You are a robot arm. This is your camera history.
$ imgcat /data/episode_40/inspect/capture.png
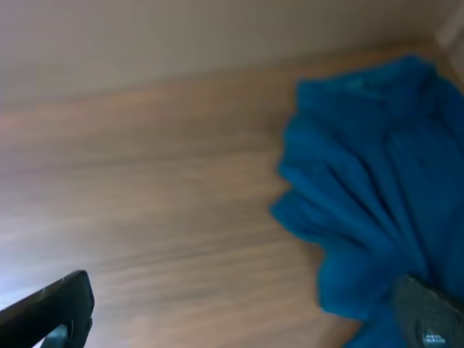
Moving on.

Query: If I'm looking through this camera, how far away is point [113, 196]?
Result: 36.2 cm
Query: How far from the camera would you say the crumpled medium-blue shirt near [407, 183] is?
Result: 34.7 cm
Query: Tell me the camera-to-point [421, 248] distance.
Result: 32.9 cm
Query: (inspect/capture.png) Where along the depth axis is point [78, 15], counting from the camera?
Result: 31.6 cm
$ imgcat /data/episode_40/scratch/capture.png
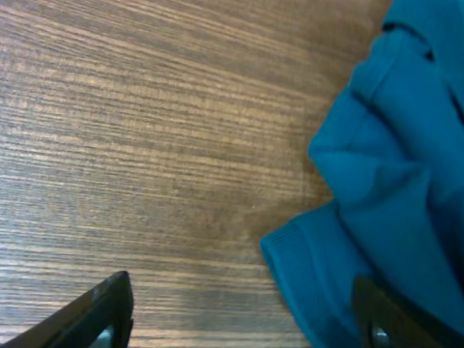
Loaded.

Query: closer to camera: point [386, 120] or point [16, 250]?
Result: point [16, 250]
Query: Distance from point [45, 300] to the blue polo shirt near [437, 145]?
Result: 18.2 cm
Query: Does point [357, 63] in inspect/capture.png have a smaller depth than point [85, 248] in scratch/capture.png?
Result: no
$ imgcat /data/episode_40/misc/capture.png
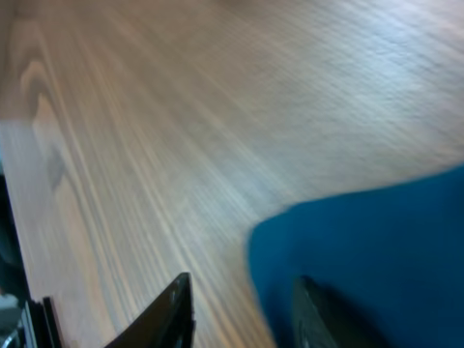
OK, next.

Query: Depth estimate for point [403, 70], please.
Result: 9.2 cm
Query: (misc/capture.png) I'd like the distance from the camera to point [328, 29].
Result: 11.0 cm
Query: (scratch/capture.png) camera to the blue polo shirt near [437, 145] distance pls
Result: 14.6 cm
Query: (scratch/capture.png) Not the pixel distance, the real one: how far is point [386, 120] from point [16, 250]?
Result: 17.1 cm
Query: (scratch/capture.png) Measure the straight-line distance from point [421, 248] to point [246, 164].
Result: 9.0 cm
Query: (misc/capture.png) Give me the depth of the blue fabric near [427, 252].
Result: 8.5 cm
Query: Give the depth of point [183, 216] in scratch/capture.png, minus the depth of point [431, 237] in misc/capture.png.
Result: 5.3 cm
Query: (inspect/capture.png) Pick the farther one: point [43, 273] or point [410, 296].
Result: point [43, 273]
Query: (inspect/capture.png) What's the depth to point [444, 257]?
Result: 32.8 cm
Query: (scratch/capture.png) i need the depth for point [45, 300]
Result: 11.9 cm
